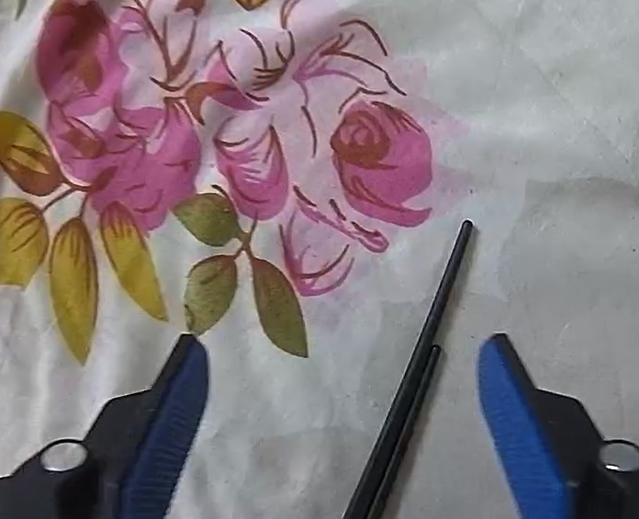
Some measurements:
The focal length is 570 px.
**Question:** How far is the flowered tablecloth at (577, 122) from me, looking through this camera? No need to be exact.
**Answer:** 17cm

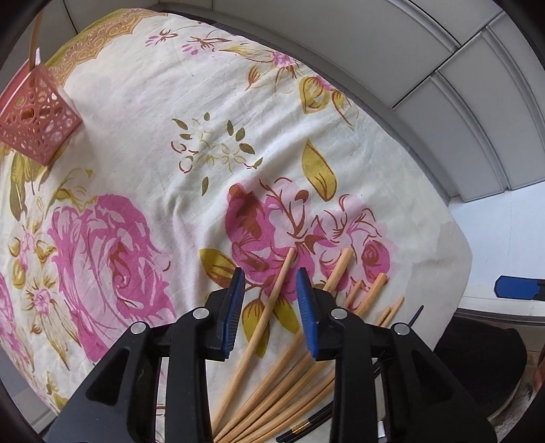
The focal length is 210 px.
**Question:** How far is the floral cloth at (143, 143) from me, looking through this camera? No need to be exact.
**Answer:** 14cm

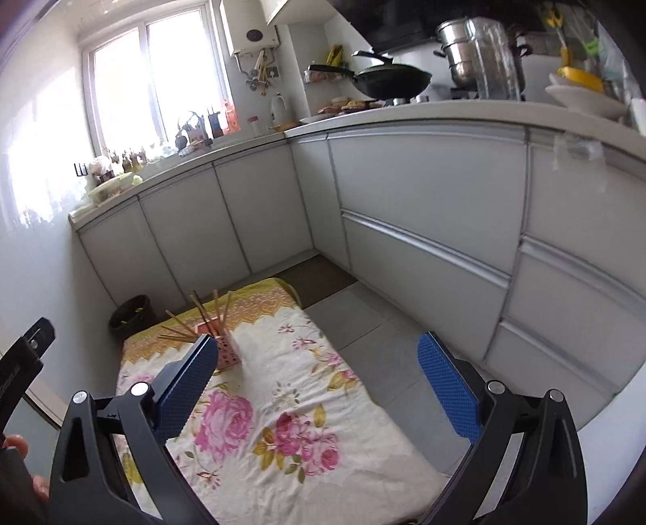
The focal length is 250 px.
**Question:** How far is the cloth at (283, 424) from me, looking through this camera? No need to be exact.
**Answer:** 40cm

